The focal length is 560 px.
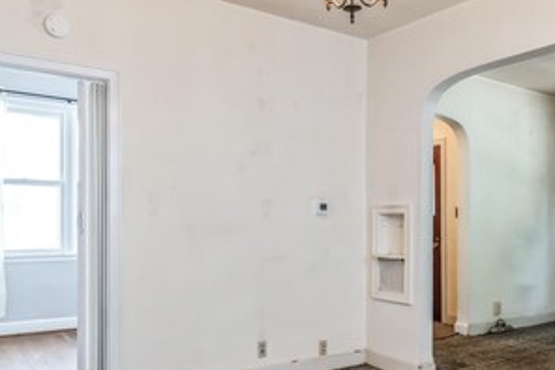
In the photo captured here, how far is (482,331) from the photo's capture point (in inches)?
222

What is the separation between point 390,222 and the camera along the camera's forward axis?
14.8ft

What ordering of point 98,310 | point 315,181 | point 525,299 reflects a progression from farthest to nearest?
point 525,299, point 315,181, point 98,310

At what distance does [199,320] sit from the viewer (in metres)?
3.86

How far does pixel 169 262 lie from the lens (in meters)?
3.78

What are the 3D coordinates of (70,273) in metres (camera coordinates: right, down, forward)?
(-2.41, 1.06, 6.79)

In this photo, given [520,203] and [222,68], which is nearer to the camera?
[222,68]

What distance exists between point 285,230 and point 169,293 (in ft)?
3.32

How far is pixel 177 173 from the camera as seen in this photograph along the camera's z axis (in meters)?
3.85

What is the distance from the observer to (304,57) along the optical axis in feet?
14.6

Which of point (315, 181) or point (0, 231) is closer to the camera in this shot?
point (315, 181)

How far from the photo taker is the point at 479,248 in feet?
18.8

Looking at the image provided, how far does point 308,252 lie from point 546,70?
9.99 ft

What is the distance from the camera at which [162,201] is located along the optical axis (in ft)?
12.4

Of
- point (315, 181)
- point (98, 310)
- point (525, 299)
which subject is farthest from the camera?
point (525, 299)

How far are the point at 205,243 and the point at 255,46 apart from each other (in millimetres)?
1492

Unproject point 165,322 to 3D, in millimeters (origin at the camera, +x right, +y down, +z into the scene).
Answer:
(-726, 920, 3736)

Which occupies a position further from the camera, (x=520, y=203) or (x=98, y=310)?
(x=520, y=203)

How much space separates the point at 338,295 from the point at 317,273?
0.93 feet

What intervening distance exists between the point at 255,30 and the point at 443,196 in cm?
334

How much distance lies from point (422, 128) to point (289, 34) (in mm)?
1249

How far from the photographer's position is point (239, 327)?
4.01 metres

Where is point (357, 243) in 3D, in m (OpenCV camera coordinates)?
(0.69, 0.50, 4.63)
